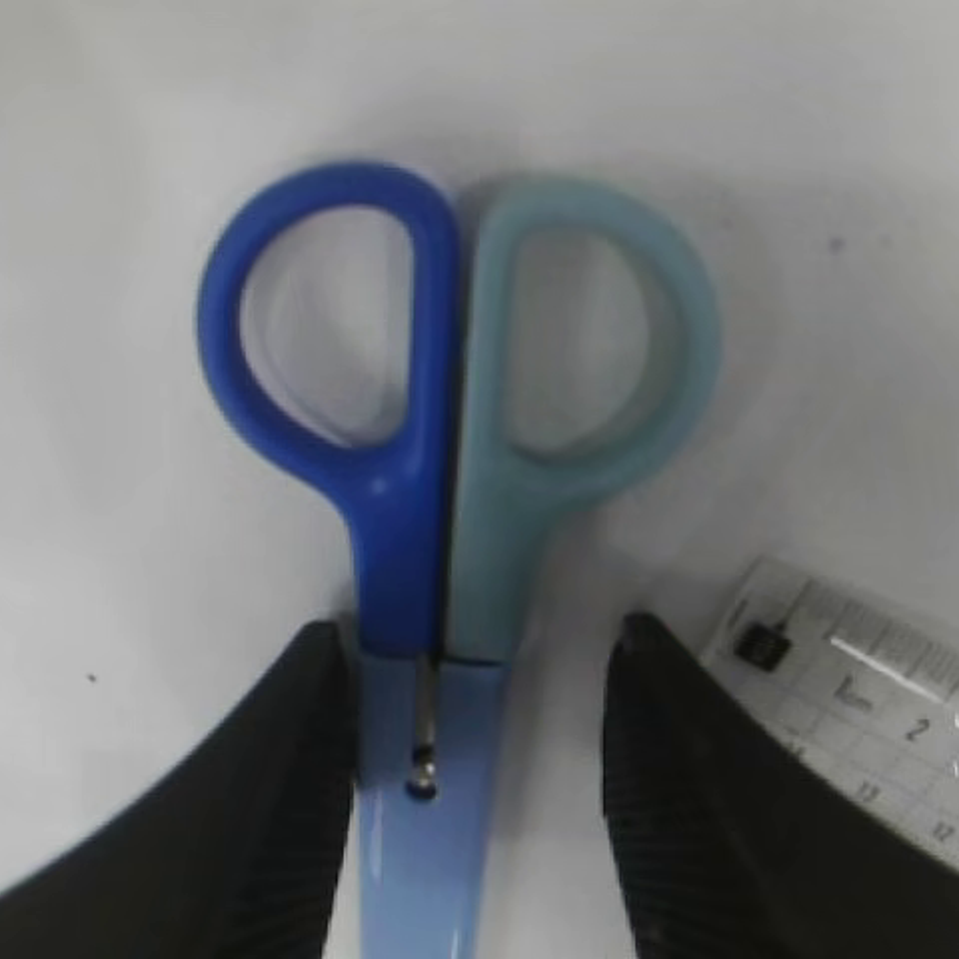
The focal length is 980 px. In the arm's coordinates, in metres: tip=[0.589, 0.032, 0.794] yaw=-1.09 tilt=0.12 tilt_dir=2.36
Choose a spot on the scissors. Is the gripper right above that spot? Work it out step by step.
Scissors: at (450, 510)
Where the gripper would land: (474, 648)
Error right in the image ≈ -0.002 m
Error up in the image ≈ 0.022 m
Image right, in the arm's axes = (cos(yaw), sin(yaw)) = (cos(-1.09), sin(-1.09)) = (0.462, -0.887)
Image up, in the arm's axes = (-sin(yaw), cos(yaw)) = (0.887, 0.462)
Move = error right × image right + error up × image up = -0.002 × (0.462, -0.887) + 0.022 × (0.887, 0.462) = (0.019, 0.012) m
Target = tip + move = (0.589, 0.032) + (0.019, 0.012) = (0.608, 0.044) m
Distance to move = √(0.019² + 0.012²) = 0.022 m
Lined up (within 0.02 m)? 0.022 ≥ 0.02, so no
